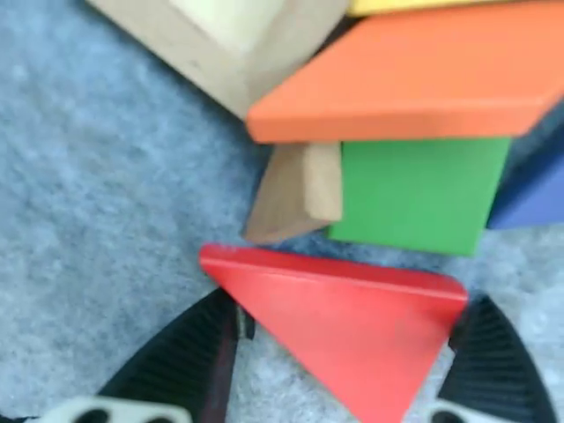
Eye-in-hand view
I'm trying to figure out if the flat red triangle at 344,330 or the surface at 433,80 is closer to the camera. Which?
The surface at 433,80
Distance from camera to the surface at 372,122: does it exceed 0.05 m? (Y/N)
Y
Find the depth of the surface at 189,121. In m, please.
Around 0.091 m
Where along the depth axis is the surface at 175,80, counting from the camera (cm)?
Around 8.7 cm
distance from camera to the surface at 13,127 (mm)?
Around 96 mm
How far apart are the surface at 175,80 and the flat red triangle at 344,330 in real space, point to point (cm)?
Around 7.7 cm
